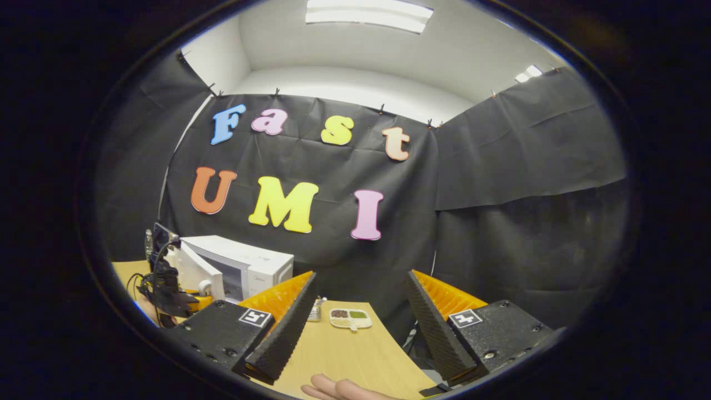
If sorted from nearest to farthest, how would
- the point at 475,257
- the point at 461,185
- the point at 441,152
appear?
the point at 475,257 → the point at 461,185 → the point at 441,152

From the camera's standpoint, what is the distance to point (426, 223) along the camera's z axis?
40.67 inches

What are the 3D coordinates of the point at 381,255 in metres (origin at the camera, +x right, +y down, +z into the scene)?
(0.133, 0.332, 0.966)

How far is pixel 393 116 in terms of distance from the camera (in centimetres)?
120.8

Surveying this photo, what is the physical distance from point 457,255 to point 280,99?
1.607 m

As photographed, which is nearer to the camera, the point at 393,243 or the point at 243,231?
the point at 243,231

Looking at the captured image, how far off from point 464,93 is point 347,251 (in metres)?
2.852

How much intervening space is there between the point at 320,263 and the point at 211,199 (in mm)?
752

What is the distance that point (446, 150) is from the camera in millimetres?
1086

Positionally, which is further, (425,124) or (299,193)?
(425,124)

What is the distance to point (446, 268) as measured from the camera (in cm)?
86.0

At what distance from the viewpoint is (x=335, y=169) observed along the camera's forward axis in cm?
101.9

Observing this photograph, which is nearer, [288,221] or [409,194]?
[288,221]

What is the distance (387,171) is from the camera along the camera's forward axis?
108.1cm

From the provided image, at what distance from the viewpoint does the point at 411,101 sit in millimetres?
1668

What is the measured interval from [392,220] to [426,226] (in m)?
0.221

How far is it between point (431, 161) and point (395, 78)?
1.639 metres

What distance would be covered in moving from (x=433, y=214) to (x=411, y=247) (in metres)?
0.273

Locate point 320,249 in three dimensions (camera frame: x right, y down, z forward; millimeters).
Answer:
(-198, 273, 900)

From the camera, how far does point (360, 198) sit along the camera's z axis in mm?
1002

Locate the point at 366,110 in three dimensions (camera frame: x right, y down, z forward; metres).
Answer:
(0.063, -0.789, 1.167)

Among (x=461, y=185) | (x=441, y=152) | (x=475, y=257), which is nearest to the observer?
(x=475, y=257)

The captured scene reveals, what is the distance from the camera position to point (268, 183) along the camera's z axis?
35.13 inches
